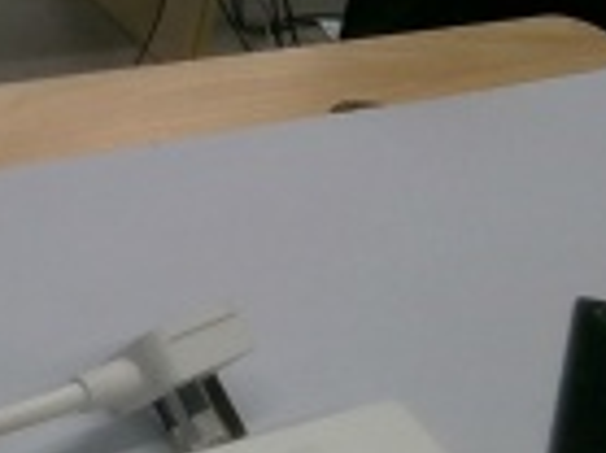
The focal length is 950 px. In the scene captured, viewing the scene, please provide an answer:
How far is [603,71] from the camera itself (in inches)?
22.47

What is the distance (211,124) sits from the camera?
18.29 inches

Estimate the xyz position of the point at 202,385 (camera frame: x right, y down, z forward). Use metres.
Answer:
(-0.029, 0.045, 0.271)

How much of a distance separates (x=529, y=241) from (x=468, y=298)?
0.06 m

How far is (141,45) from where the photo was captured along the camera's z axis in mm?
1831

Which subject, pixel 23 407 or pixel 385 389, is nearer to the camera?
pixel 23 407

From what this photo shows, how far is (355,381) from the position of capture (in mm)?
313

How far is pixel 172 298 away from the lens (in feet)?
1.05

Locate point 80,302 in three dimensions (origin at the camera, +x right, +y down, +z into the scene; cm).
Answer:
(-7.3, 2.5, 30.6)

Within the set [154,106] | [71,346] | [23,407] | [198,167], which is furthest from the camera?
[154,106]

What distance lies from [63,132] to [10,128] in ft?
0.08

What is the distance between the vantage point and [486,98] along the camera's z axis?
0.51 metres

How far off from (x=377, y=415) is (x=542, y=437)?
2.92 inches

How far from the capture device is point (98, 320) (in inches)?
11.89

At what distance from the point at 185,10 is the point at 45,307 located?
1.43 meters

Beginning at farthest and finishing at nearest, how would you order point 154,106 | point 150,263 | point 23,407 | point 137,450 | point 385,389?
point 154,106 > point 150,263 > point 385,389 > point 137,450 > point 23,407

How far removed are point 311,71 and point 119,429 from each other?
306 millimetres

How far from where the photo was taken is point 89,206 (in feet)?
1.15

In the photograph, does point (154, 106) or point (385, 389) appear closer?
point (385, 389)

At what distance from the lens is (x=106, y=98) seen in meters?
0.46

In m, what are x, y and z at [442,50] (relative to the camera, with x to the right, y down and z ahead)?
(0.075, -0.101, 0.589)

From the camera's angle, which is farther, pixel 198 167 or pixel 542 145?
pixel 542 145

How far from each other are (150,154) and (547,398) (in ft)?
0.57
